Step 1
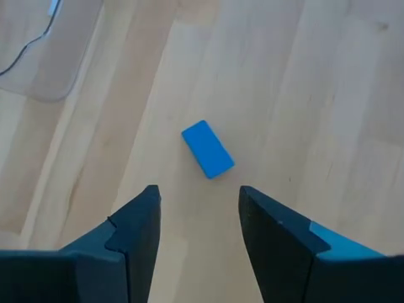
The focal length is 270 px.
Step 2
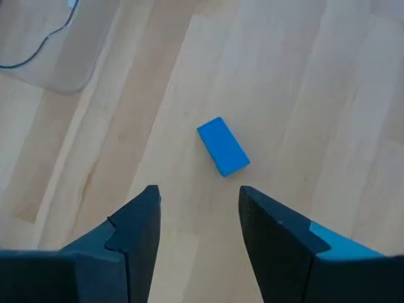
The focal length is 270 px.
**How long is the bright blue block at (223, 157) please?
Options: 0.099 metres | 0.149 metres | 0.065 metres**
0.065 metres

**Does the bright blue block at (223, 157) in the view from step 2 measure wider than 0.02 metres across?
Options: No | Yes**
Yes

